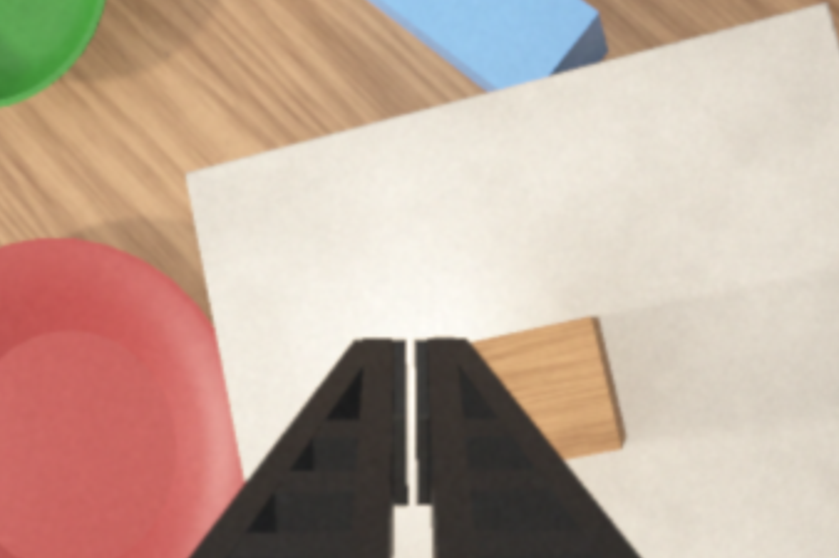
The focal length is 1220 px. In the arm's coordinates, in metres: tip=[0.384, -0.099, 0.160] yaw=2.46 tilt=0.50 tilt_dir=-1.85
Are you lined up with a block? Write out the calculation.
Block: at (562, 383)
Spot straight below the gripper: (545, 347)
Gap right in the image: about 0.003 m
Gap up in the image: about -0.009 m
Image right, in the arm's axes = (cos(yaw), sin(yaw)) = (cos(2.46), sin(2.46)) = (-0.777, 0.630)
Image up, in the arm's axes = (-sin(yaw), cos(yaw)) = (-0.630, -0.777)
Move = gap right * image right + gap up * image up = 0.003 * (-0.777, 0.630) + (-0.009) * (-0.630, -0.777) = (0.003, 0.009) m
Goal = tip + move = (0.384, -0.099) + (0.003, 0.009) = (0.387, -0.090) m
Distance to move = sqrt(0.003^2 + 0.009^2) = 0.009 m
Lined up (within 0.02 m)? 0.009 < 0.02, so yes
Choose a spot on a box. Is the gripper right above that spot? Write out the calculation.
Box: at (703, 328)
Spot straight below the gripper: (545, 347)
Gap right in the image: about 0.039 m
Gap up in the image: about 0.004 m
Image right, in the arm's axes = (cos(yaw), sin(yaw)) = (cos(2.46), sin(2.46)) = (-0.777, 0.630)
Image up, in the arm's axes = (-sin(yaw), cos(yaw)) = (-0.630, -0.777)
Move = gap right * image right + gap up * image up = 0.039 * (-0.777, 0.630) + 0.004 * (-0.630, -0.777) = (-0.033, 0.021) m
Goal = tip + move = (0.384, -0.099) + (-0.033, 0.021) = (0.351, -0.078) m
Distance to move = sqrt((-0.033)^2 + 0.021^2) = 0.039 m
Lined up (within 0.02 m)? 0.039 >= 0.02, so no
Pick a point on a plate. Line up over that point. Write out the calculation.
Plate: at (45, 452)
Spot straight below the gripper: (545, 347)
Gap right in the image: about -0.206 m
Gap up in the image: about -0.041 m
Image right, in the arm's axes = (cos(yaw), sin(yaw)) = (cos(2.46), sin(2.46)) = (-0.777, 0.630)
Image up, in the arm's axes = (-sin(yaw), cos(yaw)) = (-0.630, -0.777)
Move = gap right * image right + gap up * image up = -0.206 * (-0.777, 0.630) + (-0.041) * (-0.630, -0.777) = (0.186, -0.098) m
Goal = tip + move = (0.384, -0.099) + (0.186, -0.098) = (0.570, -0.197) m
Distance to move = sqrt(0.186^2 + (-0.098)^2) = 0.210 m
Lined up before moving (within 0.02 m)? 0.210 >= 0.02, so no
